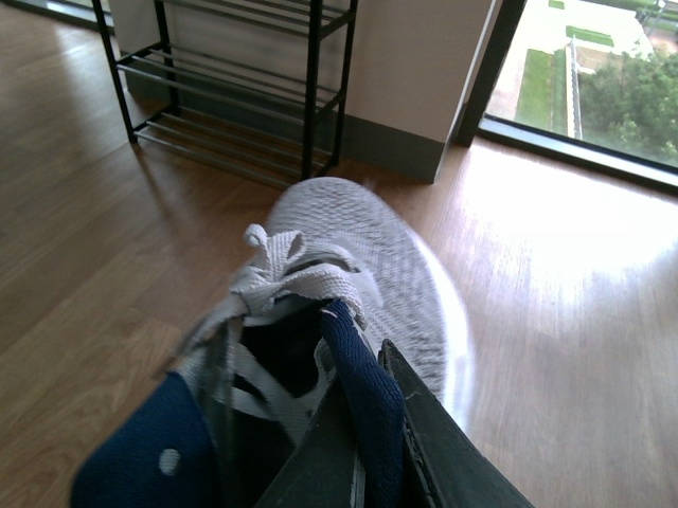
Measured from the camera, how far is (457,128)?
1214mm

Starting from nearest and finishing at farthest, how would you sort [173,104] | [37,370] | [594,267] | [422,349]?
[422,349] < [37,370] < [594,267] < [173,104]

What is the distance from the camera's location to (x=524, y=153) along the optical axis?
4.207 feet

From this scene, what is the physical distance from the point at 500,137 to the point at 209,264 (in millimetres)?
962

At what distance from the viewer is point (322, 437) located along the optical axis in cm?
6.6

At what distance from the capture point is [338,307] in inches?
3.52

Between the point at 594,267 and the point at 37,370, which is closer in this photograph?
the point at 37,370

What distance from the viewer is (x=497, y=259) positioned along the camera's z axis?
2.979 ft

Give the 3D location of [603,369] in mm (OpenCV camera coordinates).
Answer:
(465, 195, 736)

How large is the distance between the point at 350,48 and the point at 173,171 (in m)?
0.502

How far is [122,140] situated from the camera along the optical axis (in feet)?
3.541

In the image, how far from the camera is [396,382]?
0.257ft

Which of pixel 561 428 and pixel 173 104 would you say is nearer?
pixel 561 428

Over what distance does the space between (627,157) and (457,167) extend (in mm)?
582

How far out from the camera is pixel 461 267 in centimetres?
87.8

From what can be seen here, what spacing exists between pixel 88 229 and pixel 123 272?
15.3 cm

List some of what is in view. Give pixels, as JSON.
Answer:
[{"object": "window", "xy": [593, 86]}, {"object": "shoe rack", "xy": [245, 95]}]

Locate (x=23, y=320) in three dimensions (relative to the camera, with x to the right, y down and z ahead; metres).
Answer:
(-0.518, 0.100, 0.686)
